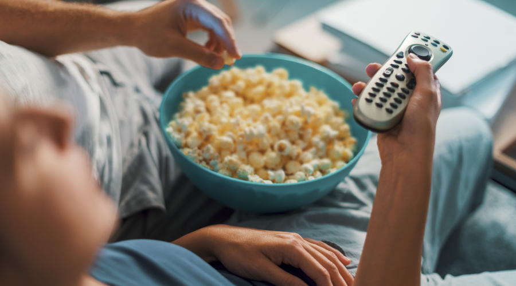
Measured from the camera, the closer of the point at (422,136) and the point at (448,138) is the point at (422,136).
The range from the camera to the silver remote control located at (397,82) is 430 millimeters.
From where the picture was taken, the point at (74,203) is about 258 millimeters away.
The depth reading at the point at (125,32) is 586 millimeters.
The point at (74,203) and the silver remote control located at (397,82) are 361 millimeters apart.
